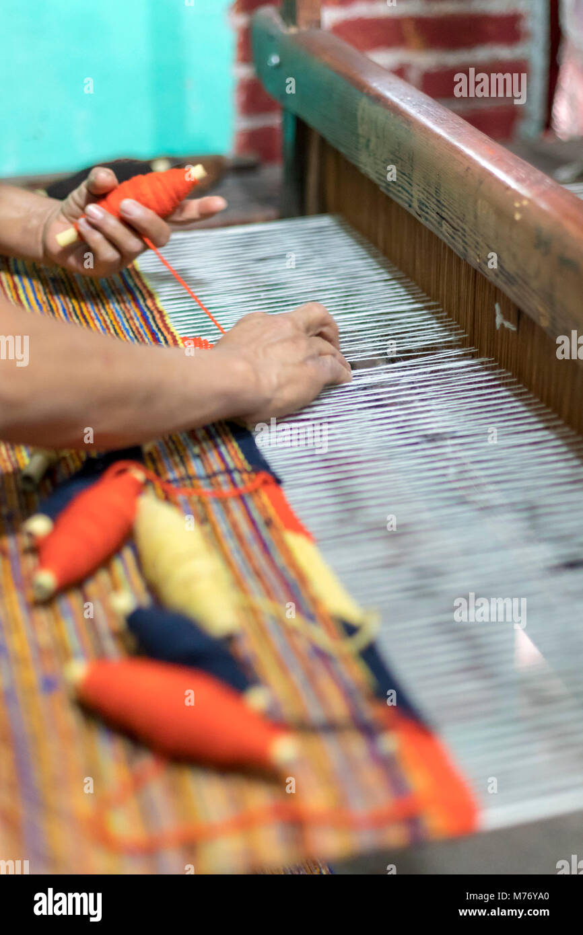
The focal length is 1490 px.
From the image, estimate how long the orange yarn bobbin at (180, 712) really is. In cm, please.
=> 15.0 centimetres
Along the viewing direction, how far away is the orange yarn bobbin at (180, 712)? In cm, please.
=> 92.8 centimetres
